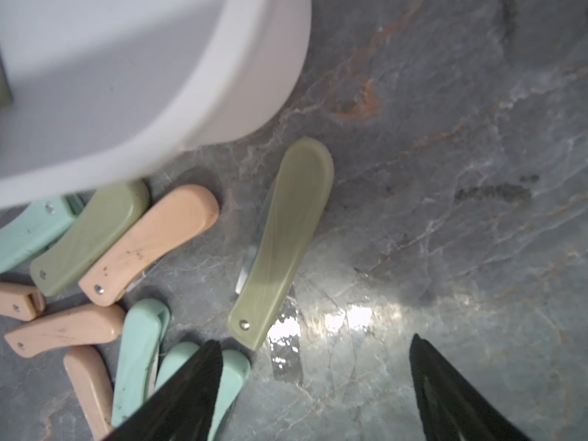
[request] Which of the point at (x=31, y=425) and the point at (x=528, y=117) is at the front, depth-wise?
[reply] The point at (x=528, y=117).
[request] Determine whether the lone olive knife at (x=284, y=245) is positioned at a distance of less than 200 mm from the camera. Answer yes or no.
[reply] Yes.
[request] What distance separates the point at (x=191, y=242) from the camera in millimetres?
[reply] 132 mm.
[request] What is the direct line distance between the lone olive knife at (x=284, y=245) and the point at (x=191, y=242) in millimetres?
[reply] 51 mm.
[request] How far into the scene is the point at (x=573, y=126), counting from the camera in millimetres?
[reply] 78 mm.
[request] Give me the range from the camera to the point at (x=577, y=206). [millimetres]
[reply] 83 mm.
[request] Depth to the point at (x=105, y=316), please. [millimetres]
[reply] 149 mm.
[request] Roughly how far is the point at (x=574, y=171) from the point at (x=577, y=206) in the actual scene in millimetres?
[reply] 13 mm.
